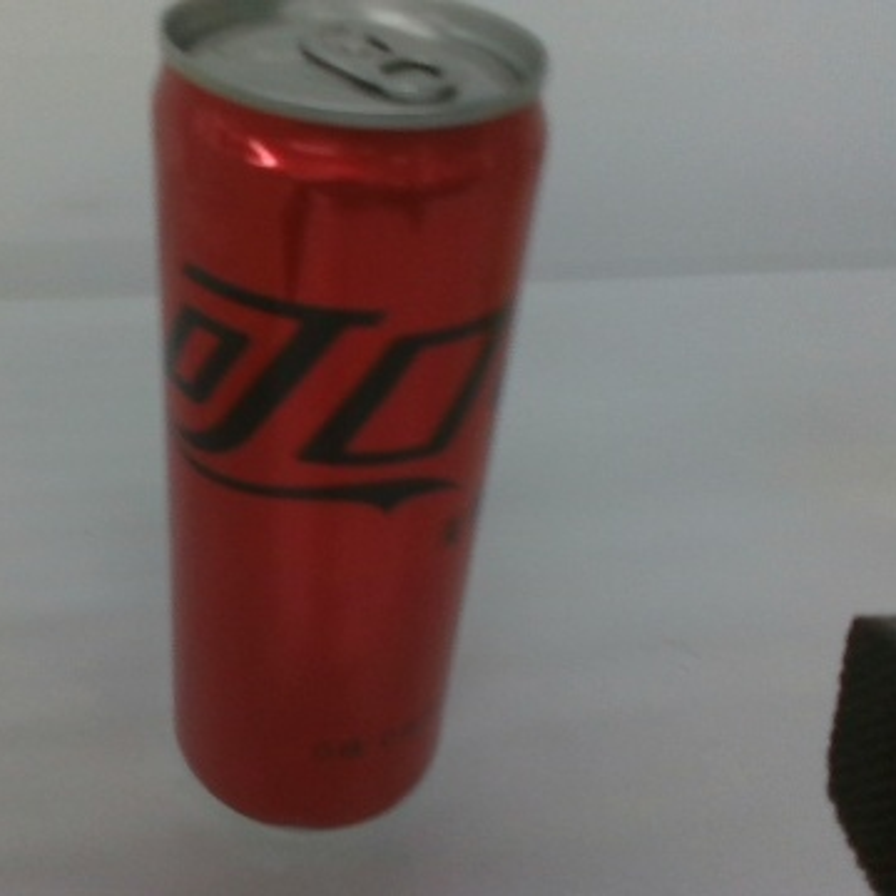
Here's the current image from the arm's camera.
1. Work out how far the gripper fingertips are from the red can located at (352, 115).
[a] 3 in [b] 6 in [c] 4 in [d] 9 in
a
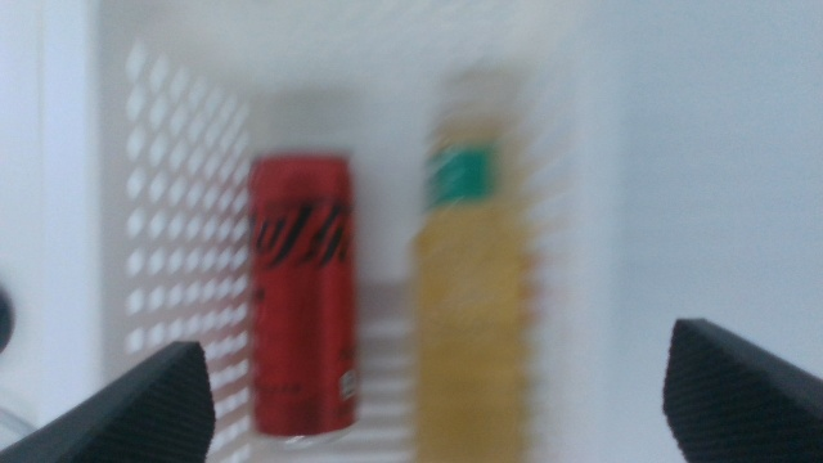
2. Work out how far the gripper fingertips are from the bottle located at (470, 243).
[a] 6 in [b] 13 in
a
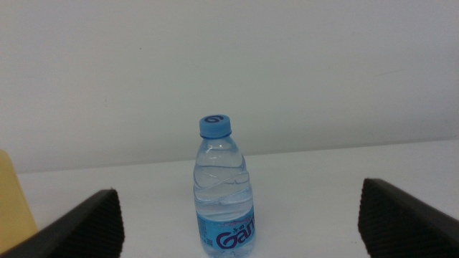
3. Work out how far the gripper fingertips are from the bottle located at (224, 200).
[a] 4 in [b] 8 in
b
